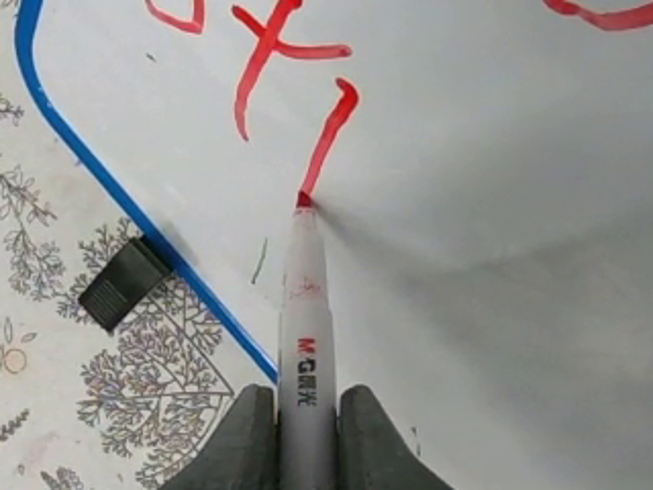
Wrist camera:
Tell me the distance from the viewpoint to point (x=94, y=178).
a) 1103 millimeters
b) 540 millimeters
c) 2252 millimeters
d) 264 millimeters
d)

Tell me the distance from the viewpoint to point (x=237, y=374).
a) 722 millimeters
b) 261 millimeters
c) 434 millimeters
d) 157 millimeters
b)

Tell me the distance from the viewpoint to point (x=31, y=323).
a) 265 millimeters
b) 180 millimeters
a)

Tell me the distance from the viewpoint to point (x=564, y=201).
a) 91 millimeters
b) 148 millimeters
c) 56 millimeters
b)

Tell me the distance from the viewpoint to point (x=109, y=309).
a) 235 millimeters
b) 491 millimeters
a)

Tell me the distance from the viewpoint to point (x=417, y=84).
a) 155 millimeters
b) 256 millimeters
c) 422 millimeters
a)

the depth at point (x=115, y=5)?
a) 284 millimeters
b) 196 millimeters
b)

